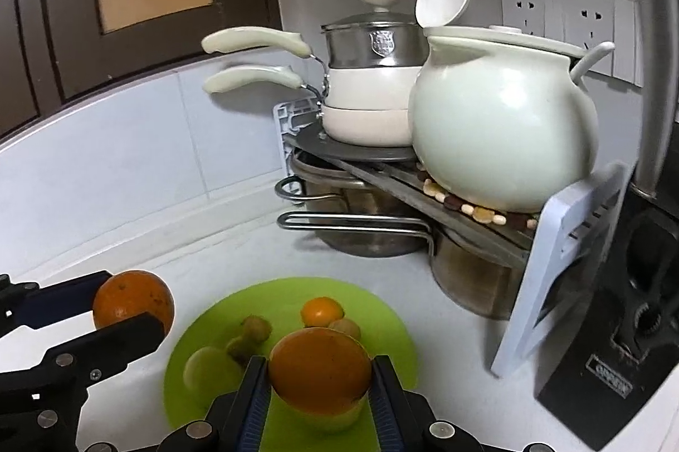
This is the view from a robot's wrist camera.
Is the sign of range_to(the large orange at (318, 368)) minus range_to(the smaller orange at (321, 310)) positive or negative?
negative
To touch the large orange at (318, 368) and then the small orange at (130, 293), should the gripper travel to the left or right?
left
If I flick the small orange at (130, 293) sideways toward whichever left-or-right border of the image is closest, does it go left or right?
left
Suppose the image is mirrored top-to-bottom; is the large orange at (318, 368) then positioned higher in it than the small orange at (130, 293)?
yes
